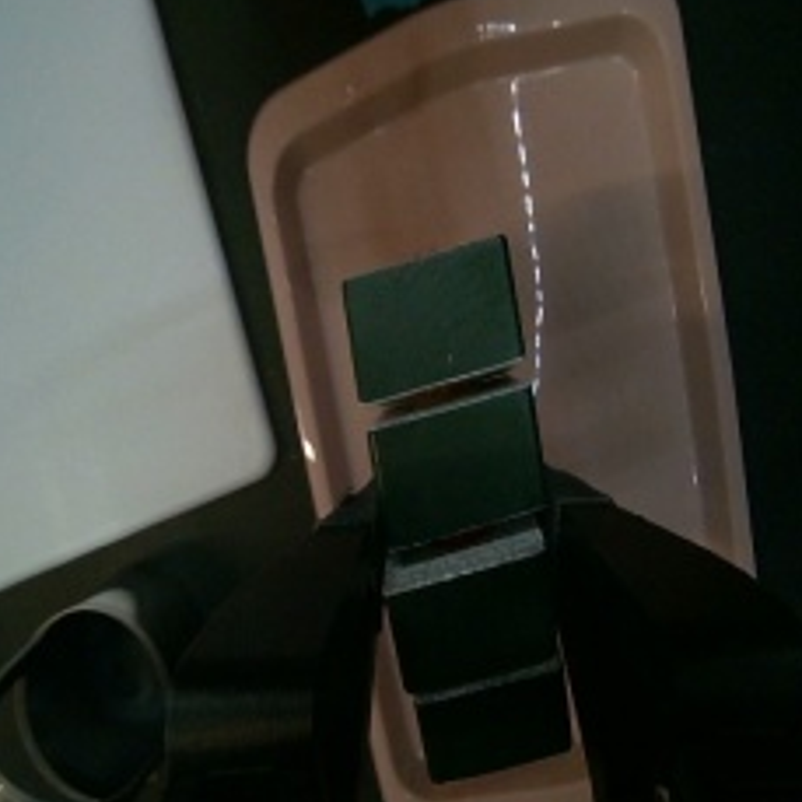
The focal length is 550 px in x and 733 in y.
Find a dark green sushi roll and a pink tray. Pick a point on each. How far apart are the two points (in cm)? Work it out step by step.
Dark green sushi roll: at (439, 334), depth ≈ 10.3 cm
Pink tray: at (614, 201), depth ≈ 19.5 cm
Gap across the image ≈ 8.0 cm
Depth gap = 19.5 - 10.3 = 9.2 cm
Distance = sqrt(gap across the image^2 + depth gap^2) = sqrt(8.0^2 + 9.2^2) = 12.2 cm
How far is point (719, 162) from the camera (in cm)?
19.3
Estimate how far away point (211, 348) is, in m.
0.205
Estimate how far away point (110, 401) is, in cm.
20.9
